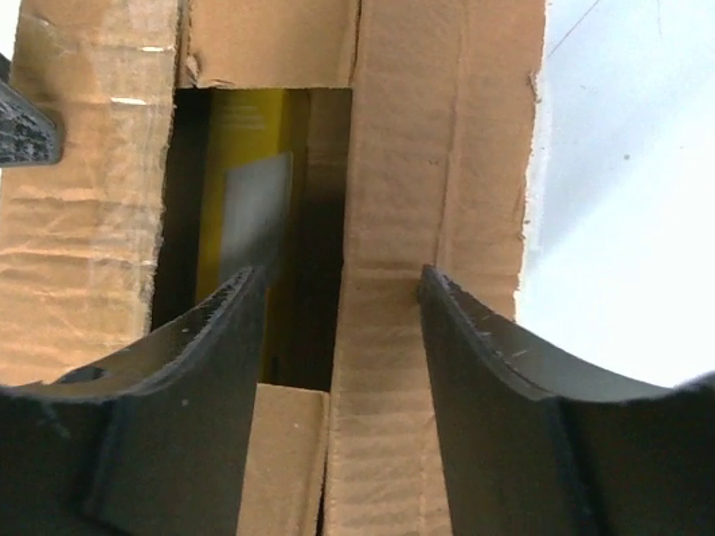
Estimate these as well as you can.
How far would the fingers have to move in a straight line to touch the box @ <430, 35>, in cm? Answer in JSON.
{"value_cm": 7}

